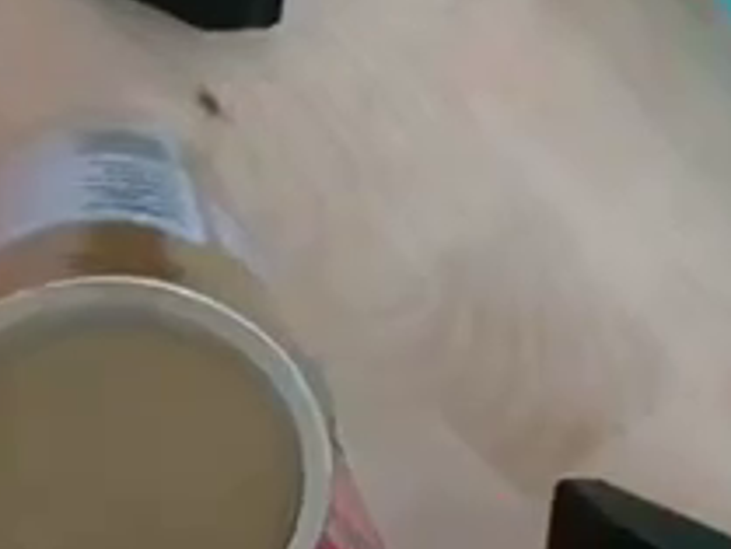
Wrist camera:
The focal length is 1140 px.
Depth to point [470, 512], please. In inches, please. Depth: 11.2 inches.
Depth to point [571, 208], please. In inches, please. Depth: 10.4 inches.
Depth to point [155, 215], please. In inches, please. Depth: 6.4 inches.
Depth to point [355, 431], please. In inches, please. Depth: 10.6 inches.
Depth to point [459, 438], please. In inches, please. Depth: 10.9 inches.
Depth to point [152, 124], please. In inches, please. Depth: 9.3 inches.
